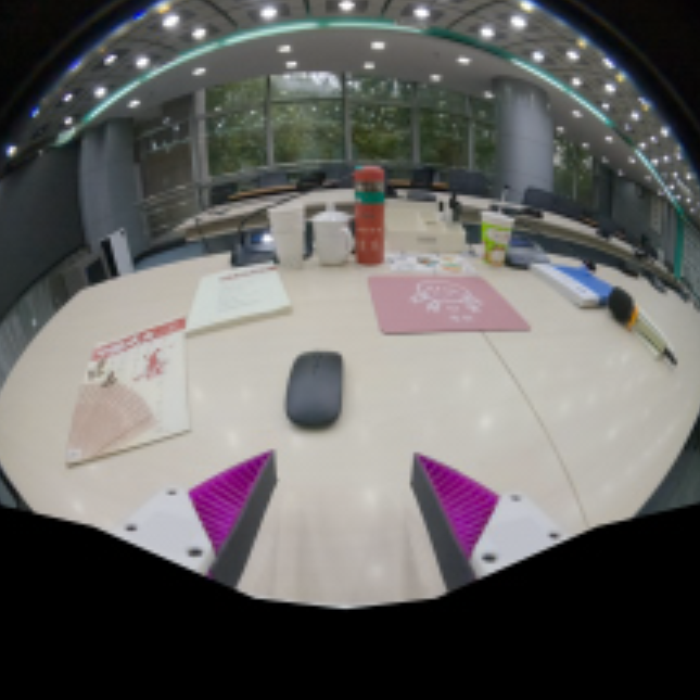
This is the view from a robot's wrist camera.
<question>What depth does the camera see the spot at (193, 408) at?
[A] 0.061 meters
[B] 0.133 meters
[C] 0.288 meters</question>
<answer>[C]</answer>
<question>Of the spot at (356, 314) and the spot at (467, 258), which sits deeper in the scene?
[A] the spot at (467, 258)
[B] the spot at (356, 314)</question>
<answer>[A]</answer>
<question>Let me know the depth of the spot at (203, 144).
[A] 7.386 meters
[B] 1.710 meters
[C] 3.554 meters
[D] 0.823 meters</question>
<answer>[C]</answer>
